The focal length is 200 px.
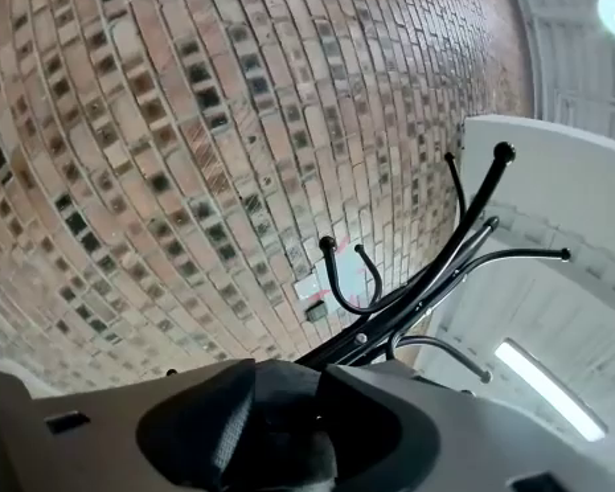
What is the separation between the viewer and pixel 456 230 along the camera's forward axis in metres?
0.182

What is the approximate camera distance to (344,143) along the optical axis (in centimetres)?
57.5

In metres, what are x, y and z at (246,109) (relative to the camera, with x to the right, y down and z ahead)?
(-0.140, -0.332, 0.421)

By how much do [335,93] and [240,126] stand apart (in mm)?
289

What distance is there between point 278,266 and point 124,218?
45.1 cm

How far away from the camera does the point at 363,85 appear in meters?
0.523

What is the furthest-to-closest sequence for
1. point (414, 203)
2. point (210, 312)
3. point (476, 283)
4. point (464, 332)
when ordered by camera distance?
point (464, 332) → point (476, 283) → point (414, 203) → point (210, 312)

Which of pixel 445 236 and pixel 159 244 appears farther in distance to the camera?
pixel 445 236

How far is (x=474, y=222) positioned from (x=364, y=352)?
0.598 feet

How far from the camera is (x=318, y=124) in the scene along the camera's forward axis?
0.516 m

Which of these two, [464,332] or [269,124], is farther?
[464,332]

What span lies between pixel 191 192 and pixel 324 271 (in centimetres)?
51.0

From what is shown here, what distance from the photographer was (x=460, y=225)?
0.583 feet

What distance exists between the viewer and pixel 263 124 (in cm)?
45.4

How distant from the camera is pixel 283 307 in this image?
0.708 meters

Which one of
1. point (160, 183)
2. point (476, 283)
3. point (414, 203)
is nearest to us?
point (160, 183)

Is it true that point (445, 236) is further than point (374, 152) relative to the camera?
Yes

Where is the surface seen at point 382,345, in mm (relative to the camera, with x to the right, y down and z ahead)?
(92, 118, 215)

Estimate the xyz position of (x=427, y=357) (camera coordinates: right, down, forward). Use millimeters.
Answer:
(1697, 1506, 2294)

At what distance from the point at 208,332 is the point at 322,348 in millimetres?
543

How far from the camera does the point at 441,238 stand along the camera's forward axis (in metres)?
1.083

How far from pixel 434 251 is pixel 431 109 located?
775mm

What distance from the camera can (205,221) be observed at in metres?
0.475
